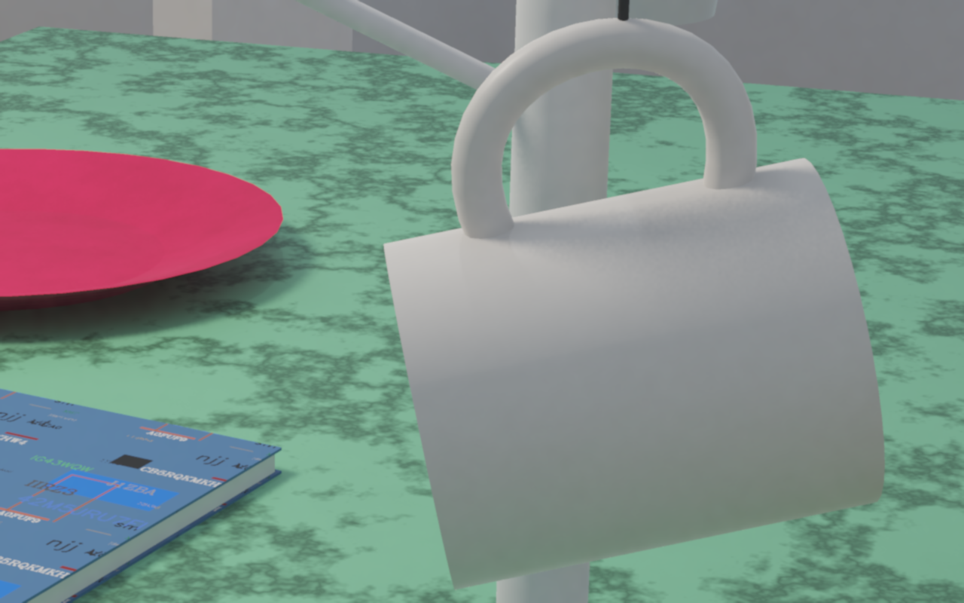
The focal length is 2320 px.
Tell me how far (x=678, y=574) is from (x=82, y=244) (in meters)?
0.42

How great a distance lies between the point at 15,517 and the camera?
0.73 meters

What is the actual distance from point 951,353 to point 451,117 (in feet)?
1.54

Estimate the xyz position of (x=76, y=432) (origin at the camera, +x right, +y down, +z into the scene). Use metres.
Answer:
(-0.141, 0.046, 0.808)

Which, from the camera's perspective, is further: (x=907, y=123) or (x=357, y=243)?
(x=907, y=123)

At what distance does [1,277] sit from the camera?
1.00m

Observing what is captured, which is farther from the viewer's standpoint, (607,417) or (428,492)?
(428,492)

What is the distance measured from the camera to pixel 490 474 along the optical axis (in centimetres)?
43.4

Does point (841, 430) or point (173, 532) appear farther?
point (173, 532)

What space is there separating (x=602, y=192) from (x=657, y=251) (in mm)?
102

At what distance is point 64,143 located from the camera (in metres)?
1.26

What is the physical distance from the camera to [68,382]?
0.89m

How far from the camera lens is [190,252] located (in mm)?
1033

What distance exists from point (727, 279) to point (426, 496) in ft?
1.19

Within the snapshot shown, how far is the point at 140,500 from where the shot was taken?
0.75m

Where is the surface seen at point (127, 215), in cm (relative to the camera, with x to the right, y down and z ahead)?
(-16.8, -4.1, 109.8)

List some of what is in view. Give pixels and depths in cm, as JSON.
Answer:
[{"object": "mug", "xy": [633, 337], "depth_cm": 43.3}]

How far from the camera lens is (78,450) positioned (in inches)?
31.15
